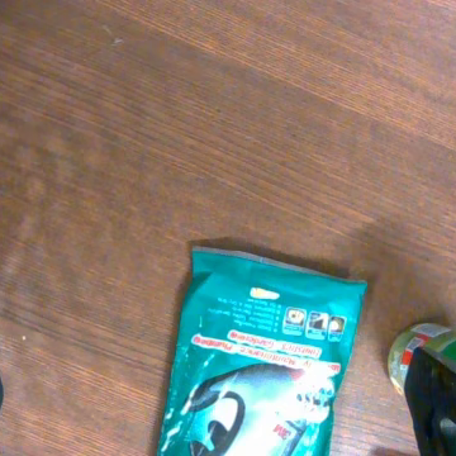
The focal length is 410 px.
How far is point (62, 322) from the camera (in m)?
0.328
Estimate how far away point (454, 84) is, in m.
0.362
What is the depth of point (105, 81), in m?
0.347
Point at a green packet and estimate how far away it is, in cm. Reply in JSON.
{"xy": [271, 312], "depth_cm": 31.2}
